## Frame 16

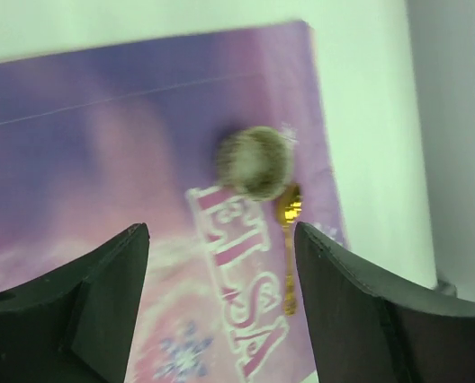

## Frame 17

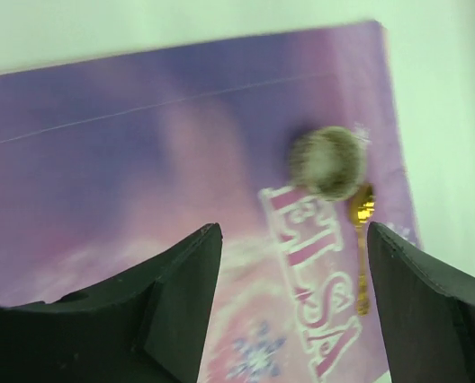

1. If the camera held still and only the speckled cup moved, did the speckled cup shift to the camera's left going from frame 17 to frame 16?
yes
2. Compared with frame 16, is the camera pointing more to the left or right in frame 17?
left
